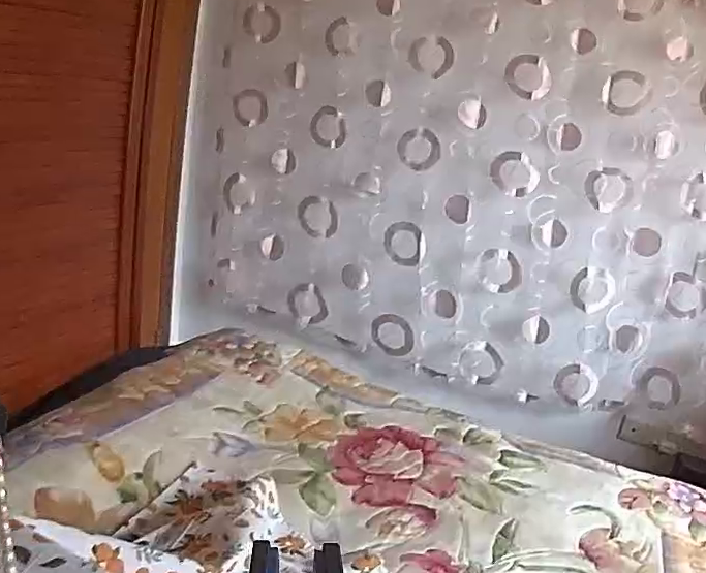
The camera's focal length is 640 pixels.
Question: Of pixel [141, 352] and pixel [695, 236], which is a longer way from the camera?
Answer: pixel [695, 236]

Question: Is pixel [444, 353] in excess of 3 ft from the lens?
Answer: yes

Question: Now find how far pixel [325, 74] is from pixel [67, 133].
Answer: 3.9 ft

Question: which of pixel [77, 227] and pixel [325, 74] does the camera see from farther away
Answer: pixel [325, 74]

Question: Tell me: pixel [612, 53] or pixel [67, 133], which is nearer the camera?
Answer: pixel [67, 133]

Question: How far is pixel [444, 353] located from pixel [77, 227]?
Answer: 4.4 ft

